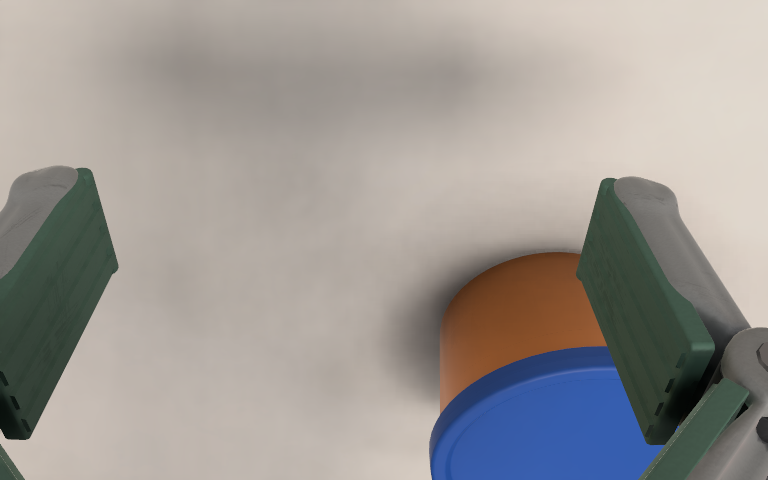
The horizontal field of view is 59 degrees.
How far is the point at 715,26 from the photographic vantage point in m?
0.204

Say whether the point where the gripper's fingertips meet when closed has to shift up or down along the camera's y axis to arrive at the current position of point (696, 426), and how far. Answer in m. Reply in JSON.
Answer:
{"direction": "down", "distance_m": 0.027}

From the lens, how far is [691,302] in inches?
4.03

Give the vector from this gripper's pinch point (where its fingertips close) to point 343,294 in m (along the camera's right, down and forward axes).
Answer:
(-0.009, 0.026, 0.134)

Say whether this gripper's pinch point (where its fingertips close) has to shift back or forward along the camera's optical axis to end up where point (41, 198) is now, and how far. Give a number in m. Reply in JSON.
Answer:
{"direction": "back", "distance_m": 0.019}

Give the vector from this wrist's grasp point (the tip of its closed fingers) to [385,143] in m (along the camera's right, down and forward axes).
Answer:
(0.007, -0.029, 0.091)

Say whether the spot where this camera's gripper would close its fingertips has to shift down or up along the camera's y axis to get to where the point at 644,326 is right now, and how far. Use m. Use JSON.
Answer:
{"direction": "down", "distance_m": 0.018}

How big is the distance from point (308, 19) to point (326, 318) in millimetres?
125

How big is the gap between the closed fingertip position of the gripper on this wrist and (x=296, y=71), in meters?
0.091

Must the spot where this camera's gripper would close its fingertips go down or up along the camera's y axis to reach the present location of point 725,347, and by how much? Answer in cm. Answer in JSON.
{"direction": "down", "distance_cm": 2.0}

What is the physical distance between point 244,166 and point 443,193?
0.230ft

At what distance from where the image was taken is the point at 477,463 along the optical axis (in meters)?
0.234

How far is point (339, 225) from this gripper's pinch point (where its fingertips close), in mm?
113

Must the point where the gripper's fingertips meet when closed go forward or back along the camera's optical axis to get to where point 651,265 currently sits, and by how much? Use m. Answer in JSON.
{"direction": "back", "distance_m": 0.027}

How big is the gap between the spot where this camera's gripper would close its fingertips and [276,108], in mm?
95

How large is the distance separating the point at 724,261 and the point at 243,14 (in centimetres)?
19.9

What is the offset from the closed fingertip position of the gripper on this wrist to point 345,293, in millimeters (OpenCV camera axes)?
(-8, 25, 134)

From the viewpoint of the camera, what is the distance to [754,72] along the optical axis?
0.213 m

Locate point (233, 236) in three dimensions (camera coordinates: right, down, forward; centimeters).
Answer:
(-5.6, -0.1, 25.1)

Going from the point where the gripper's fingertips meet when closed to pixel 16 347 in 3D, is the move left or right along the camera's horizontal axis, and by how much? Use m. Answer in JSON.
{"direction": "left", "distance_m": 0.048}
